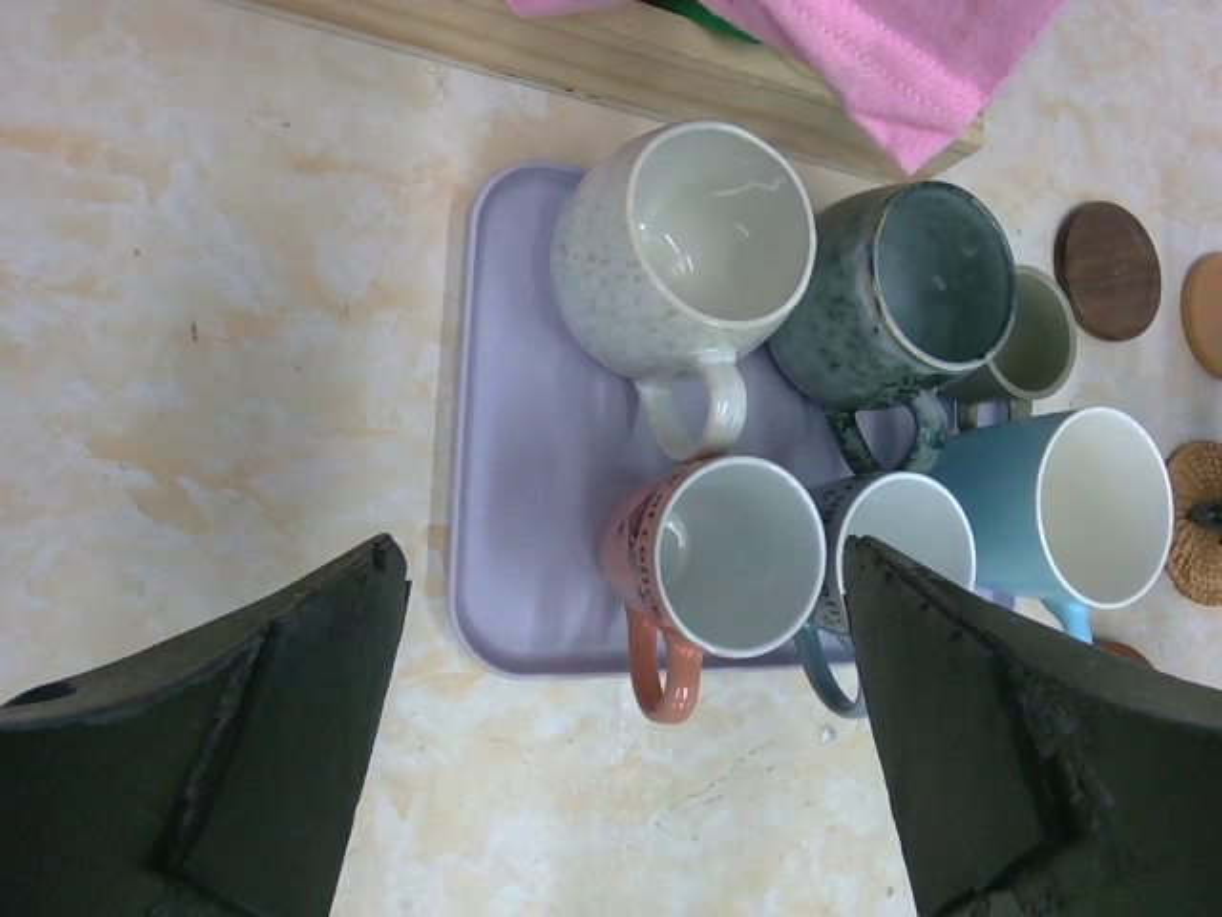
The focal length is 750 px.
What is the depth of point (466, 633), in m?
0.305
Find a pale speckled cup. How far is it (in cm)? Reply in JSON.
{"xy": [684, 237], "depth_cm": 33.0}
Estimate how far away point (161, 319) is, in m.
0.276
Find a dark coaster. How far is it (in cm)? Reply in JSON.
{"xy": [1104, 256], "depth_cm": 46.4}
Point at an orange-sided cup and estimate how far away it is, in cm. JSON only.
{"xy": [715, 553], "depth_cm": 31.8}
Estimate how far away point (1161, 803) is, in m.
0.060
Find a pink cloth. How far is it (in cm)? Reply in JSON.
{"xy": [913, 67], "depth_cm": 15.0}
